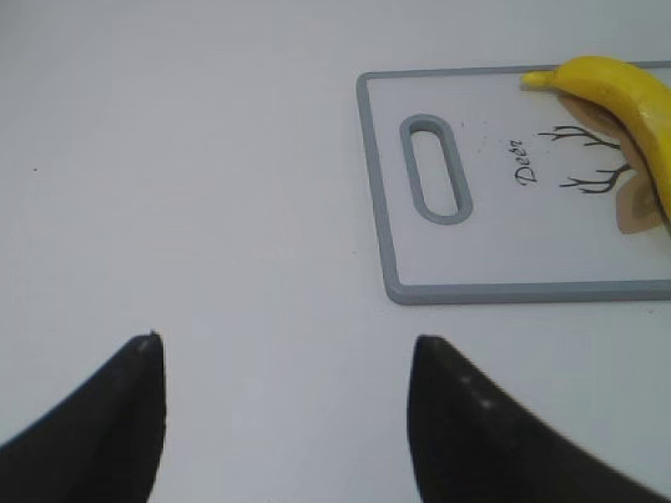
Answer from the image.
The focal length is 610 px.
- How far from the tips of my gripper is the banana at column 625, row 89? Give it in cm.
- 44.2 centimeters
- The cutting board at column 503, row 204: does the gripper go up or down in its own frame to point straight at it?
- down
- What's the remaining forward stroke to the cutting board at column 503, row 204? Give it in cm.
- 30.7 centimeters
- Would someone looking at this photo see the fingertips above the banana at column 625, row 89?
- no
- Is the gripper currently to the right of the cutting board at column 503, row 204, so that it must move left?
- no
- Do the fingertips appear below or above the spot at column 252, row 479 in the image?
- above
